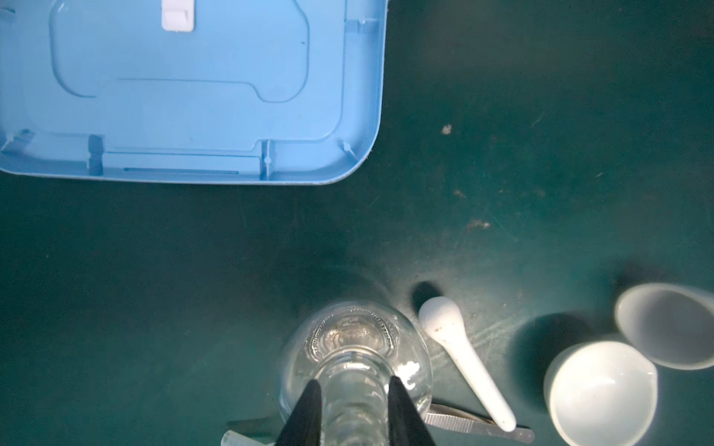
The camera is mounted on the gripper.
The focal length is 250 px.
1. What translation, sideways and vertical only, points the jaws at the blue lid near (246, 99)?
Just 59 mm left and 93 mm up.
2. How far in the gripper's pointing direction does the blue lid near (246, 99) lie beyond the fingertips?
The blue lid near (246, 99): 106 mm.
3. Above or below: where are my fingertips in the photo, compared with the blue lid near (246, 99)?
In the photo, the fingertips are below the blue lid near (246, 99).
